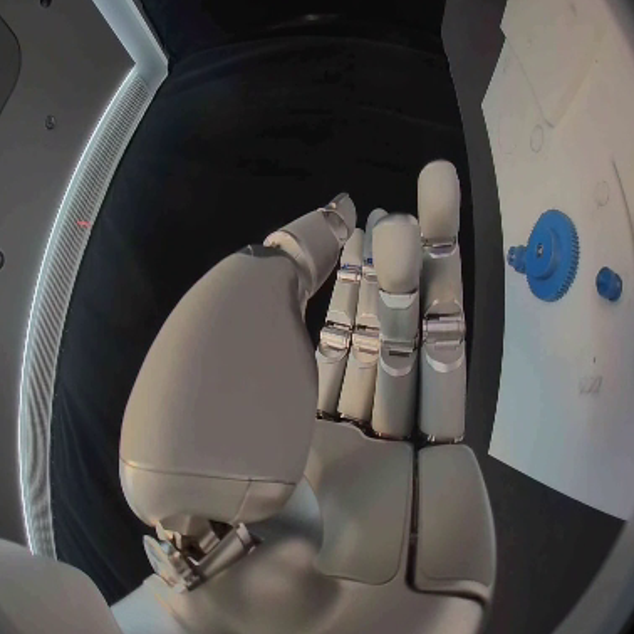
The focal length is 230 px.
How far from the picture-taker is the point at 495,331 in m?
0.236

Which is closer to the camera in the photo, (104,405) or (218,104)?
(104,405)

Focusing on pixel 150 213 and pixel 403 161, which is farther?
pixel 150 213

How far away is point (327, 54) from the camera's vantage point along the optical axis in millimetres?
745

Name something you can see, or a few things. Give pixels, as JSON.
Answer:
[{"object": "gear", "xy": [552, 247]}]

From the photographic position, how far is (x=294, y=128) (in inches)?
27.67

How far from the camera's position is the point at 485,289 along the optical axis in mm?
269

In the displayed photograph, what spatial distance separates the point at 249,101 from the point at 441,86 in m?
0.809

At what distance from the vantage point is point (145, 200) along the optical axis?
79.9 centimetres

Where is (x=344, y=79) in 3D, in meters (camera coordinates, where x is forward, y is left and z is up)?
(0.702, -0.132, 0.745)

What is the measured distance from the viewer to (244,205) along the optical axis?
68.3 centimetres

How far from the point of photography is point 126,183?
2.830ft

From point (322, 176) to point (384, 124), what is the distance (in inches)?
10.77

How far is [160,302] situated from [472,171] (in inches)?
36.06

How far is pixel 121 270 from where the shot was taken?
751mm

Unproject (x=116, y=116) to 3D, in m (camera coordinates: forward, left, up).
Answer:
(0.837, 1.258, 1.000)

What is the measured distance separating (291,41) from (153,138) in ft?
2.875

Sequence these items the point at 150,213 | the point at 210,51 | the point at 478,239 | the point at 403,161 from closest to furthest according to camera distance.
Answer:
the point at 478,239 → the point at 403,161 → the point at 150,213 → the point at 210,51
